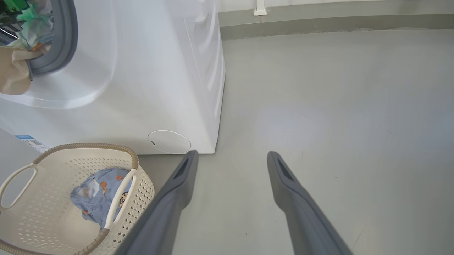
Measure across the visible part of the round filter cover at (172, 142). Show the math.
Real size: about 10.7 cm
Endpoints: (148, 136), (190, 147)
Apparent size = sqrt((190 - 148)^2 + (147 - 136)^2) = 43 px
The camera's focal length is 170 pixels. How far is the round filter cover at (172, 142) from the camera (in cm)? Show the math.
Depth = focal length * real size / apparent size = 170 * 10.7 / 43 = 42.3 cm
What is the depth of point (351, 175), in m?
0.400
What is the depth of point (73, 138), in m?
0.450
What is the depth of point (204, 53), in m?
0.375
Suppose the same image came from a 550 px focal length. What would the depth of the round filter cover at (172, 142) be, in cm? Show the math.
Depth = focal length * real size / apparent size = 550 * 10.7 / 43 = 136.9 cm
